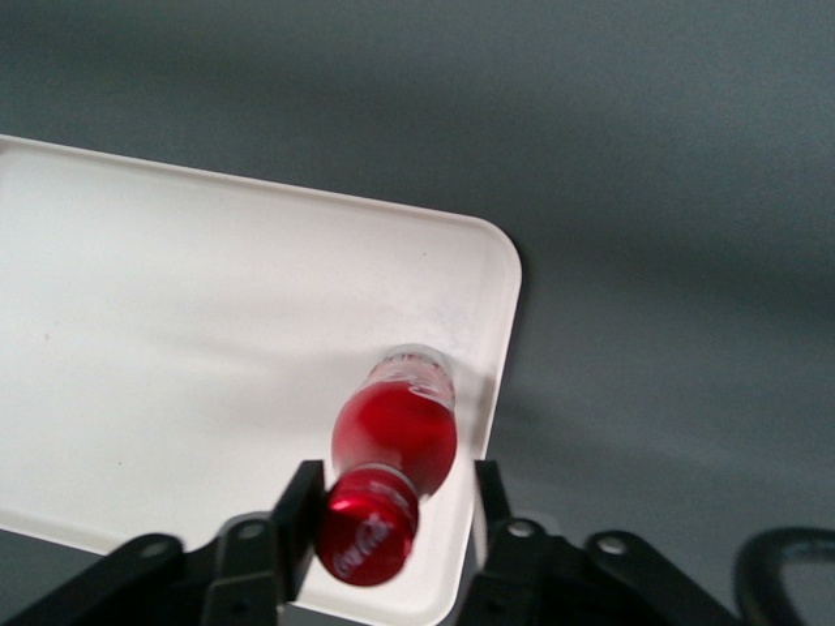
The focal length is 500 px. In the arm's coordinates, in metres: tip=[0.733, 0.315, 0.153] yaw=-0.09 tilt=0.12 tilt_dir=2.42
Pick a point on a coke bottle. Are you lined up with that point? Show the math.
Coke bottle: at (393, 446)
Where the gripper would land: (391, 486)
Gap right in the picture ~ -0.003 m
Gap up in the picture ~ 0.006 m
Picture right, in the arm's axes = (cos(yaw), sin(yaw)) = (cos(-0.09), sin(-0.09)) = (0.996, -0.090)
Picture up, in the arm's axes = (-sin(yaw), cos(yaw)) = (0.090, 0.996)
Move = gap right * picture right + gap up * picture up = -0.003 * (0.996, -0.090) + 0.006 * (0.090, 0.996) = (-0.002, 0.006) m
Target = tip + move = (0.733, 0.315) + (-0.002, 0.006) = (0.731, 0.321) m
Distance to move = sqrt((-0.002)**2 + 0.006**2) = 0.006 m
Lined up (within 0.02 m)? 0.006 < 0.02, so yes
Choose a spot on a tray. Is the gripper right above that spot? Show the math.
Tray: at (196, 318)
Where the gripper would land: (391, 486)
Gap right in the picture ~ -0.155 m
Gap up in the picture ~ 0.042 m
Picture right, in the arm's axes = (cos(yaw), sin(yaw)) = (cos(-0.09), sin(-0.09)) = (0.996, -0.090)
Picture up, in the arm's axes = (-sin(yaw), cos(yaw)) = (0.090, 0.996)
Move = gap right * picture right + gap up * picture up = -0.155 * (0.996, -0.090) + 0.042 * (0.090, 0.996) = (-0.151, 0.056) m
Target = tip + move = (0.733, 0.315) + (-0.151, 0.056) = (0.582, 0.371) m
Distance to move = sqrt((-0.151)**2 + 0.056**2) = 0.161 m
Lined up (within 0.02 m)? 0.161 >= 0.02, so no
